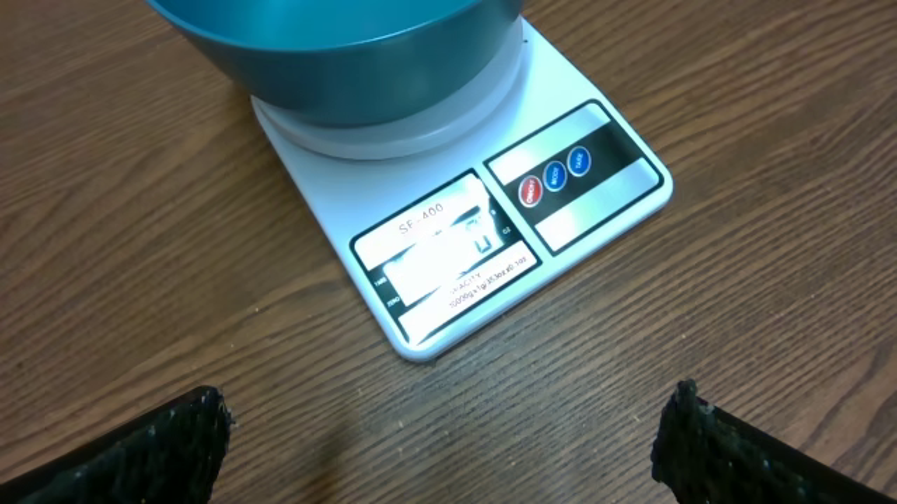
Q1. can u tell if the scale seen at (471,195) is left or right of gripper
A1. right

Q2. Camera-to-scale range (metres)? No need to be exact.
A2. 0.21 meters

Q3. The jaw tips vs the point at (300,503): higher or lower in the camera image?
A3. higher

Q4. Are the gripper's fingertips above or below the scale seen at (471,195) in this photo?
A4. below

